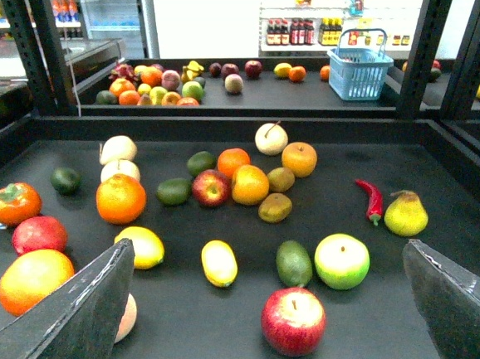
How far is the fingertip position from the shiny red apple near column 293, row 316?
(A) 0.747m
(B) 0.377m
Answer:
B
